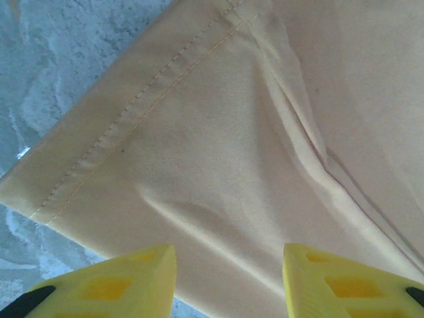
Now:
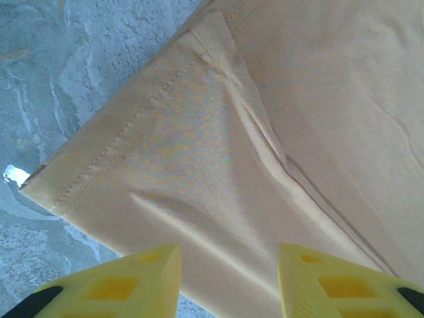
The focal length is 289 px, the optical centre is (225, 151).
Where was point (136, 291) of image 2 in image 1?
on the gripper
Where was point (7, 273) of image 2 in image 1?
out of view
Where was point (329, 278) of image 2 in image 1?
on the gripper
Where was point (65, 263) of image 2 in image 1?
hidden
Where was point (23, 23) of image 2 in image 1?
out of view
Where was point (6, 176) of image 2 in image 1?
out of view
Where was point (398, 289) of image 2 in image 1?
on the gripper
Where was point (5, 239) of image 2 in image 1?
out of view
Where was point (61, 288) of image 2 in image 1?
on the gripper
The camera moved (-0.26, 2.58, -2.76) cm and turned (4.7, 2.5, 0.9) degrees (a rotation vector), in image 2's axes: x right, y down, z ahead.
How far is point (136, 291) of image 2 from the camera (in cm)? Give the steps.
Match in image 1: it moves with the camera, so can't triangulate
Estimated depth ≈ 6.2 cm
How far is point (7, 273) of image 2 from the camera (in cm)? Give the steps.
Match in image 1: out of view, so can't triangulate
Estimated depth ≈ 13.6 cm
